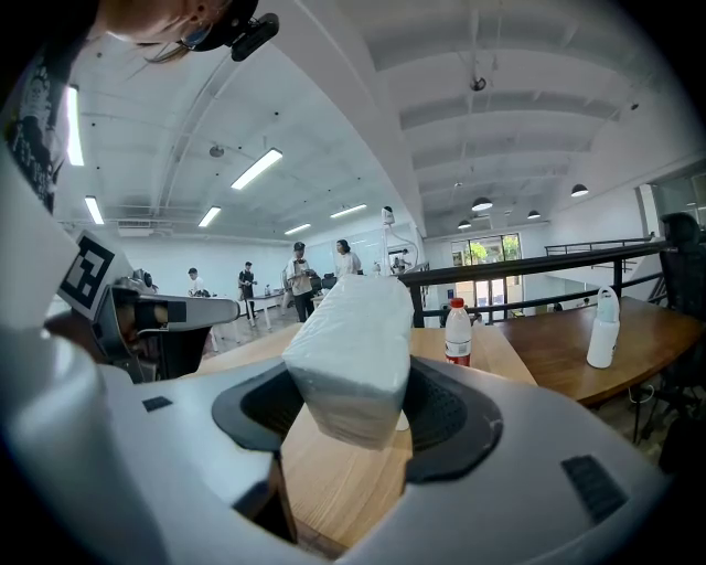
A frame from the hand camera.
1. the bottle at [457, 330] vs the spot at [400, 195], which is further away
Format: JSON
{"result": "spot at [400, 195]"}
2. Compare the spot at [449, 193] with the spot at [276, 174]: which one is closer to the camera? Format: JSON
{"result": "spot at [276, 174]"}
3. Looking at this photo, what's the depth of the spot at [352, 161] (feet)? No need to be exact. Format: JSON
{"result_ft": 12}
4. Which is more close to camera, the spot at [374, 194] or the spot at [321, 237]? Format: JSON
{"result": "spot at [374, 194]"}
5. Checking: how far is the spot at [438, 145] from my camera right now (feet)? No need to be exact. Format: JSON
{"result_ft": 9}
